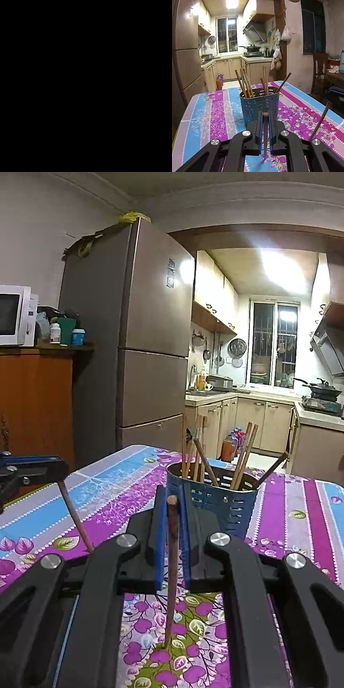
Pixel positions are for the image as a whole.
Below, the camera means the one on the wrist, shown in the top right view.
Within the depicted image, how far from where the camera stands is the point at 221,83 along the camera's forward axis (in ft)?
8.931

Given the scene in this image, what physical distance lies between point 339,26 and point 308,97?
7.342 ft

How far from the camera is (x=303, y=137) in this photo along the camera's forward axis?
1.039ft

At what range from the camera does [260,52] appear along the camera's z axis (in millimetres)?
2296

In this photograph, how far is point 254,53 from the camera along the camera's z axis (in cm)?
226.5

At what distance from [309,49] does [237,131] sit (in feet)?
6.567

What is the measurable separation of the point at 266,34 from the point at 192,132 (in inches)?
93.78

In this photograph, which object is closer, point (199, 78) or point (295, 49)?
point (199, 78)

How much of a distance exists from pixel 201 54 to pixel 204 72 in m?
1.737

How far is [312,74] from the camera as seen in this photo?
1916mm

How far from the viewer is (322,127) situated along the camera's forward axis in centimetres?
34.4

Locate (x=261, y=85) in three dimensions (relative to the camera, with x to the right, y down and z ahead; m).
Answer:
(0.026, -0.008, 0.818)

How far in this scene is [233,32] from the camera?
10.729 feet

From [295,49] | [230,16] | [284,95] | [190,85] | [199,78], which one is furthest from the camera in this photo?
[230,16]

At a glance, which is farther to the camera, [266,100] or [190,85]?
[190,85]

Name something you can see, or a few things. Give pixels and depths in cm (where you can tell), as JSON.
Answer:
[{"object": "wooden chair", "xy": [320, 73], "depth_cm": 183.8}, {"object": "blue perforated utensil holder", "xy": [259, 106], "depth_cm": 35.7}, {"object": "dark brown chopstick", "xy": [265, 136]}, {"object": "tall fridge", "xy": [183, 47], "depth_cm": 73.0}, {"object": "floral tablecloth", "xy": [212, 114], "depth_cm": 47.8}]

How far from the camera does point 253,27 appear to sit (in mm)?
2094

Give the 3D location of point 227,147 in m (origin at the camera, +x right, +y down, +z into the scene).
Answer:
(-0.025, 0.049, 0.069)
